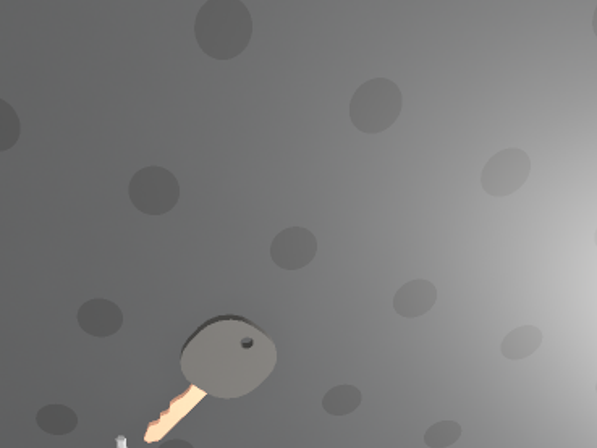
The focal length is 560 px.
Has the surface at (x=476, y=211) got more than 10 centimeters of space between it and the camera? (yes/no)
Yes

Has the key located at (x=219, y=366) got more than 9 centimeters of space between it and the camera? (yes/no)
Yes

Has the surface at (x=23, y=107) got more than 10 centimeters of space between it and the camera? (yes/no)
Yes

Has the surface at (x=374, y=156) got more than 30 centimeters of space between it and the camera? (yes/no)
No

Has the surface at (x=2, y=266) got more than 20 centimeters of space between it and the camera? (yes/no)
No

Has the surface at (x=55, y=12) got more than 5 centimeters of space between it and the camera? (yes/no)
Yes

